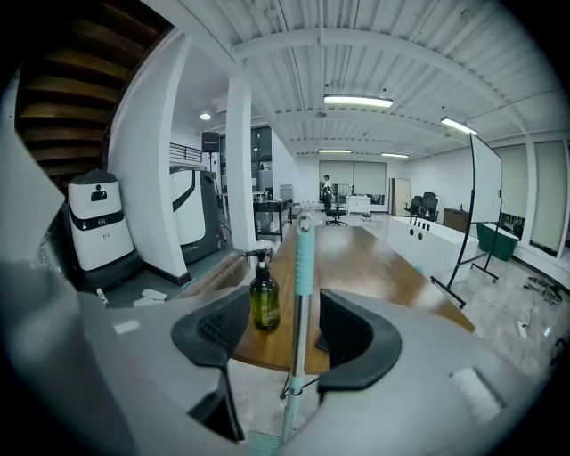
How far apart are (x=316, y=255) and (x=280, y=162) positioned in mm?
6646

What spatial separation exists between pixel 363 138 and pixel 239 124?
424.8 cm

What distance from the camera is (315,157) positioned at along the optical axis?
5.89 metres

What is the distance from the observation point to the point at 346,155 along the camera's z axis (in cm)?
534.4

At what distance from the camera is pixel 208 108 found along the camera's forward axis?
186.08 inches

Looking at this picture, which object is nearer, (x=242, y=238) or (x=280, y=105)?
(x=242, y=238)

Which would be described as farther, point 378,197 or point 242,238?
point 378,197

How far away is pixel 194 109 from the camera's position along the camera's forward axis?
4.68 metres

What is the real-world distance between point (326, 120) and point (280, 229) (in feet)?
10.00

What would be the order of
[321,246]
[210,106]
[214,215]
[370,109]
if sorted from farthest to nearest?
[210,106]
[370,109]
[214,215]
[321,246]

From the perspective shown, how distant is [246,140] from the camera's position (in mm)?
1445

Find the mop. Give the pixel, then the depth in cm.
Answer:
[304,258], 14.9 cm

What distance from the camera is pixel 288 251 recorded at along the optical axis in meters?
0.64

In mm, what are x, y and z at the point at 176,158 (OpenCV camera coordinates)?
(-5433, -3186, 5281)

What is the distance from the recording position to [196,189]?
1.29 metres

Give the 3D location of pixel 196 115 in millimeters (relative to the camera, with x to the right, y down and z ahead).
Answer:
(-4591, -5545, 5072)

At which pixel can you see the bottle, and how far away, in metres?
(264,303), 0.225 metres

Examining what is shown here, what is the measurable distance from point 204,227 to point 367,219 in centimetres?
488.9

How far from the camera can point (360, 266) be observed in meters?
0.47
